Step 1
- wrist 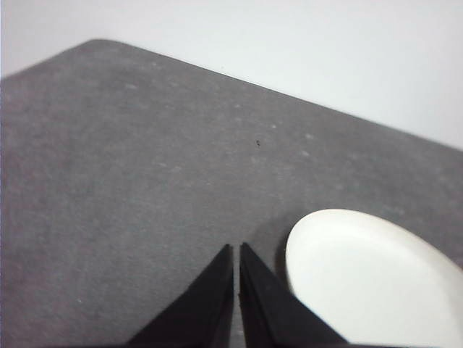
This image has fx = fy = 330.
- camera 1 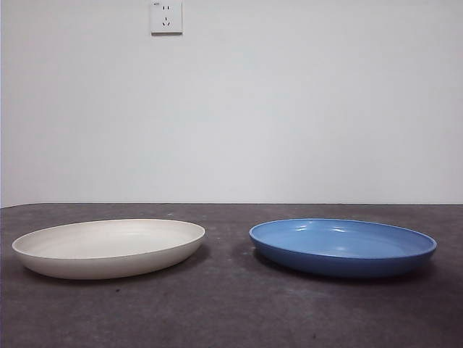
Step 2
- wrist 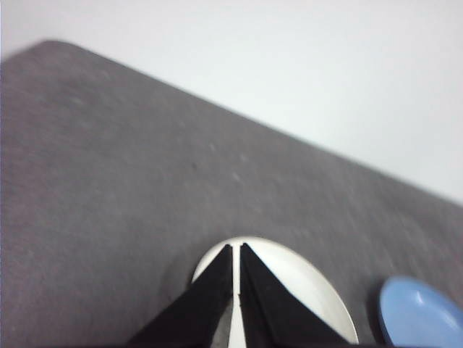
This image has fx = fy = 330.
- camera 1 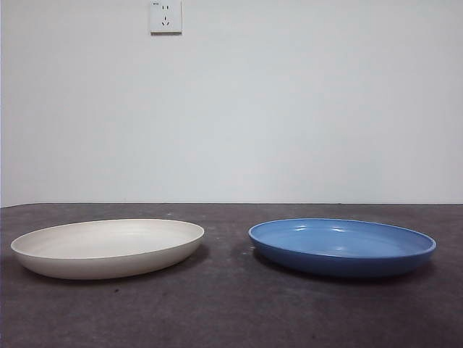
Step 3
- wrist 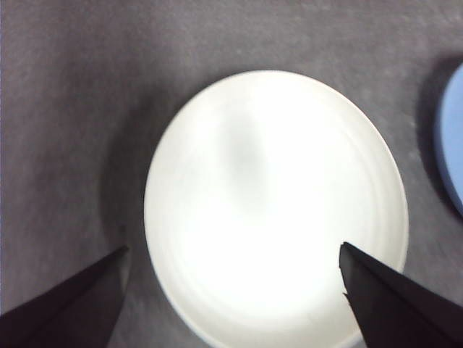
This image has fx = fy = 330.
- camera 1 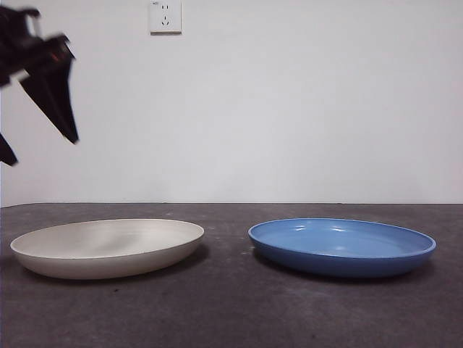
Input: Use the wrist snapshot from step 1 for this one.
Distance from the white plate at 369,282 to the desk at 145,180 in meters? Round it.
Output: 0.24
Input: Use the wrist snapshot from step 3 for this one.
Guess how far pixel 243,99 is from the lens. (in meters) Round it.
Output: 0.25
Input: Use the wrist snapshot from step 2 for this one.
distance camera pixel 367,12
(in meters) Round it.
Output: 0.65
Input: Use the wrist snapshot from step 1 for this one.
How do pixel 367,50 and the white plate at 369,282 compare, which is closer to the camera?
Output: white plate at 369,282
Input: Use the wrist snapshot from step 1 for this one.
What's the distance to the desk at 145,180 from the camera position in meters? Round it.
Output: 0.33
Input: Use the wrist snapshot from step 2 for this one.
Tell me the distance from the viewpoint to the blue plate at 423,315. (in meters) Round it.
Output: 0.49
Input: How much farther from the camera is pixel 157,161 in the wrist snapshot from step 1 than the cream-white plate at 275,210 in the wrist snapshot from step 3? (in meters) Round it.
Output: 0.11
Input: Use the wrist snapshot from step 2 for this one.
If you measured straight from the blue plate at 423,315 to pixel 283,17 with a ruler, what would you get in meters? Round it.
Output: 0.58
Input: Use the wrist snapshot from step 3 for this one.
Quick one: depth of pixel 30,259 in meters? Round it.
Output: 0.21
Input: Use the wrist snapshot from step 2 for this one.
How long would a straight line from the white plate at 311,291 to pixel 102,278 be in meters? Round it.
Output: 0.25
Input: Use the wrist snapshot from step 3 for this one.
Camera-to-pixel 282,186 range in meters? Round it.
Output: 0.27
